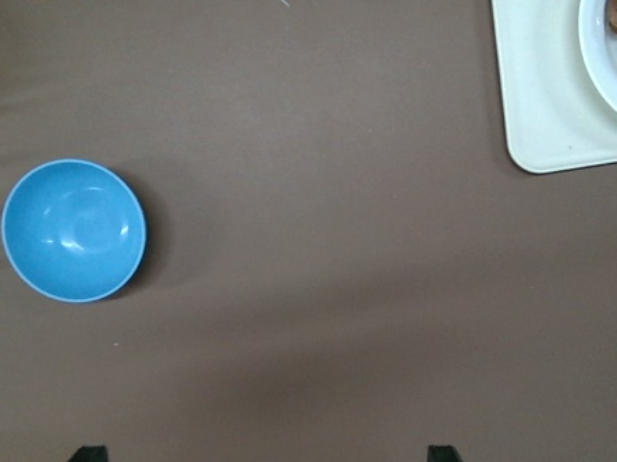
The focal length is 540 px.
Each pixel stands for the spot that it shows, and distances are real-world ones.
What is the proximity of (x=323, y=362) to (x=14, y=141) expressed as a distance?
15.38 inches

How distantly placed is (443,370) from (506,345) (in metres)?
0.071

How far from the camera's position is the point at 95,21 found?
0.539m

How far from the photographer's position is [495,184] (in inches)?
21.81

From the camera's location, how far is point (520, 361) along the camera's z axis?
567mm

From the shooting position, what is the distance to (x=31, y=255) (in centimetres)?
52.1

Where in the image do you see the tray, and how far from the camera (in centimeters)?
(536, 81), 54.6 centimeters

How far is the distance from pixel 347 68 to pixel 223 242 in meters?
0.215

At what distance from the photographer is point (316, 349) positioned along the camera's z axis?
565mm

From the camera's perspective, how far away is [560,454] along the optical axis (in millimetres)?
576

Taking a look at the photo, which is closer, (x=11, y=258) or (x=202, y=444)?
(x=11, y=258)

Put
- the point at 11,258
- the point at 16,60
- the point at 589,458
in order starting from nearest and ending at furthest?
the point at 11,258
the point at 16,60
the point at 589,458

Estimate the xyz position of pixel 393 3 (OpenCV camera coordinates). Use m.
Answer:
(0.084, -0.224, 0.540)

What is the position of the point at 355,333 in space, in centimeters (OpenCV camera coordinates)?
(5.0, 10.8, 56.4)

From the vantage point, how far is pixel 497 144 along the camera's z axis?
1.808 feet

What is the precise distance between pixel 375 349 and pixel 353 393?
5.3 cm

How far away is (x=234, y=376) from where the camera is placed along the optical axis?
0.567 m
